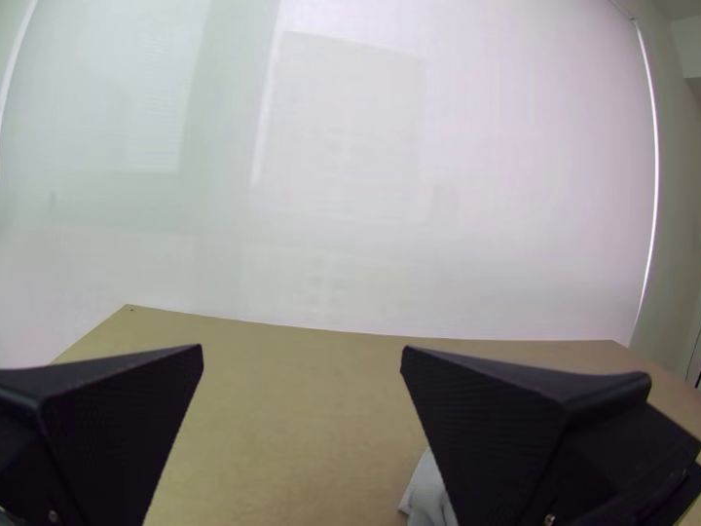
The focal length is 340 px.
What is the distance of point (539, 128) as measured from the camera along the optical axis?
63.1 cm

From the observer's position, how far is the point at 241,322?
21.10 inches

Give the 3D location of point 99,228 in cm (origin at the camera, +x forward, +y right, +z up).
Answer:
(47.1, -43.6, 6.4)

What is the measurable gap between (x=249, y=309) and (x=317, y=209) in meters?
0.205

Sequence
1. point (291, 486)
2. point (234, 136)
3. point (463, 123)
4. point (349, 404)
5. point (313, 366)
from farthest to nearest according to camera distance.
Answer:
1. point (463, 123)
2. point (234, 136)
3. point (313, 366)
4. point (349, 404)
5. point (291, 486)

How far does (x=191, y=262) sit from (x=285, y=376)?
10.51 inches

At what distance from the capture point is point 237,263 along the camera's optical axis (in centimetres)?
53.8

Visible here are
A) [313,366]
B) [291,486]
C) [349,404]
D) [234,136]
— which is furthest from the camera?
[234,136]

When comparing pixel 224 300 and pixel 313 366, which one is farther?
pixel 224 300

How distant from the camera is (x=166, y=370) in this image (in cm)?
7.4

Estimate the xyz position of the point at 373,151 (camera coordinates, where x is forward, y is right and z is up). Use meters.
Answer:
(0.558, 0.043, 0.191)

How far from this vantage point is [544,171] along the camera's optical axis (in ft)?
2.127

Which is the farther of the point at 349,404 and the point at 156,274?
the point at 156,274

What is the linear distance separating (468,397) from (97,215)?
0.623 metres

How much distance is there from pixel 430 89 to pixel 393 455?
1.937ft

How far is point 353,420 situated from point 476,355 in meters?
0.323

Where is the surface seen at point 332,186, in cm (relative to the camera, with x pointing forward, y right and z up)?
(55.3, -2.8, 12.8)

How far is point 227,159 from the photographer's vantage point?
50.7 centimetres

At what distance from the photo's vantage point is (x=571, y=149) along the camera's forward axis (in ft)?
2.168

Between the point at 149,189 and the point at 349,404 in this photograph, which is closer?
the point at 349,404

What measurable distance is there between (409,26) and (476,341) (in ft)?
2.078

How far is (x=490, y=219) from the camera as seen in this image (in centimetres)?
63.0

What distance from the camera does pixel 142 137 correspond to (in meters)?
0.465
